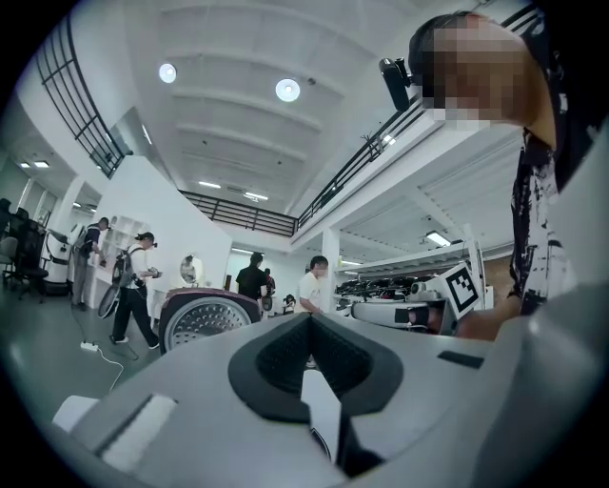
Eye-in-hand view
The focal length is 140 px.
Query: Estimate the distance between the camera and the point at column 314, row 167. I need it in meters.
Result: 4.77
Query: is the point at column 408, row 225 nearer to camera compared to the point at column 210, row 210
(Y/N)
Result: Y.
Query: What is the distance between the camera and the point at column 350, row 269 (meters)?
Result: 2.14
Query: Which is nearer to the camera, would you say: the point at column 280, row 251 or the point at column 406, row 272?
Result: point at column 406, row 272
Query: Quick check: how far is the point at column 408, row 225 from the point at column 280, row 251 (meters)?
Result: 3.79
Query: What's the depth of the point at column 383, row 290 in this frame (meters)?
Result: 1.52
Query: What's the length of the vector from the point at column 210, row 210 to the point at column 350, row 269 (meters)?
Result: 4.72
